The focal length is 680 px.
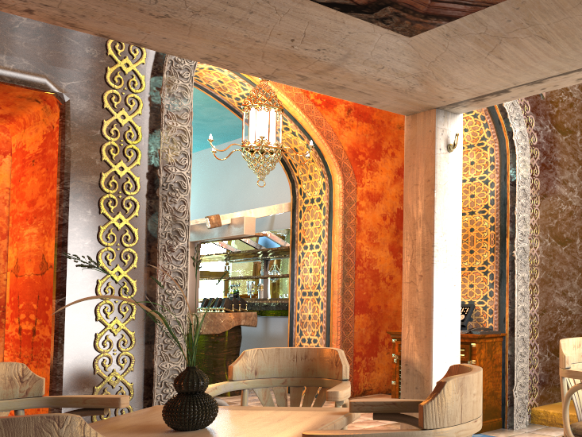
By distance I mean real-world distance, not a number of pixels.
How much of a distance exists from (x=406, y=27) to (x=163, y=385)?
3076 millimetres

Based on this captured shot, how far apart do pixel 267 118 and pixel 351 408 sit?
220 inches

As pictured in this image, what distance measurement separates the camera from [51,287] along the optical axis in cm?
479

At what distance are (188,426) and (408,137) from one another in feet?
6.41

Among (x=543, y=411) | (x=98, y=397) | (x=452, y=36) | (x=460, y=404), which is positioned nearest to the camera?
(x=460, y=404)

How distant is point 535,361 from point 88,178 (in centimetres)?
494

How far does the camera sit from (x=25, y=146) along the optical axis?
547 cm

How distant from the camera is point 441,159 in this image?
3638 millimetres

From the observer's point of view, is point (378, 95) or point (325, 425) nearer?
point (325, 425)

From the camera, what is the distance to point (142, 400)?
4.91m

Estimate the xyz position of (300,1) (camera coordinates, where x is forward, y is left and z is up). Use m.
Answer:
(2.71, -0.03, 0.81)

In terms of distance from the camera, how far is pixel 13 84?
4710 millimetres

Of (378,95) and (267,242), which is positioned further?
(267,242)

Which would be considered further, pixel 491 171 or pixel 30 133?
pixel 491 171

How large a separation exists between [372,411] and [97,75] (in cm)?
315

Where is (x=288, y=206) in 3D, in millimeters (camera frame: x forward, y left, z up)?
(10904, 26, 186)

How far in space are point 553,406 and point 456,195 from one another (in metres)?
4.60

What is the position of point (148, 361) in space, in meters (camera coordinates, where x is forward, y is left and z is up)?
(4.95, 0.91, -0.98)

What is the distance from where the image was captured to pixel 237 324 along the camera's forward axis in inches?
405

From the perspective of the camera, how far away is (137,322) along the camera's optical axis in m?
4.94

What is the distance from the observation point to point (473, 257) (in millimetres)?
7499

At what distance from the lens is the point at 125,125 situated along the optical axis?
5.03 metres

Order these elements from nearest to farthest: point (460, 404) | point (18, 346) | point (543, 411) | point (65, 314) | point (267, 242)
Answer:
1. point (460, 404)
2. point (65, 314)
3. point (18, 346)
4. point (543, 411)
5. point (267, 242)
